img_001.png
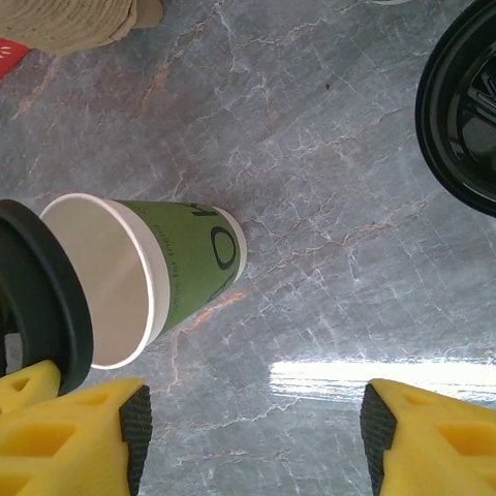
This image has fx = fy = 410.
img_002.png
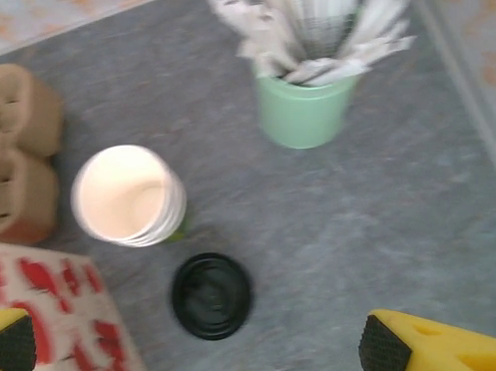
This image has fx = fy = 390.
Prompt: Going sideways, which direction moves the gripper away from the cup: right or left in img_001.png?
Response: right

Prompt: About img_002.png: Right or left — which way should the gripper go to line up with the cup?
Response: left

